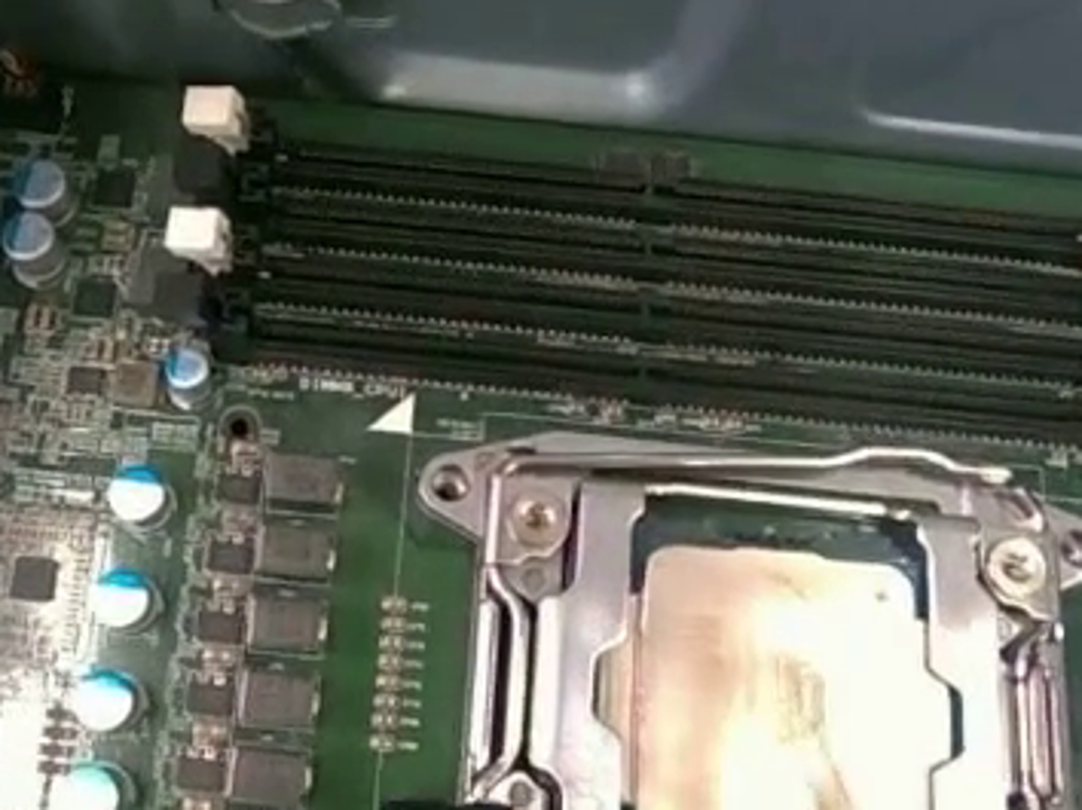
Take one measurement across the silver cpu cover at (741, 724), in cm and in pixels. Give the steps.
Physical span ≈ 8.2 cm
Edge pixels: (473, 712), (1066, 739)
Span in the image = √((1066 - 473)² + (739 - 712)²) = 594 px
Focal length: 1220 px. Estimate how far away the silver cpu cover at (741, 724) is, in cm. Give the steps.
Depth = focal length × physical span / span in the image = 1220 × 8.2 / 594 = 16.8 cm
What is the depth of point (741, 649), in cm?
16.7
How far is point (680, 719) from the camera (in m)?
0.164
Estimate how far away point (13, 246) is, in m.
0.181
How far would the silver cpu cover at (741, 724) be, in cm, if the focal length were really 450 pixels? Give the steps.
Depth = focal length × physical span / span in the image = 450 × 8.2 / 594 = 6.2 cm
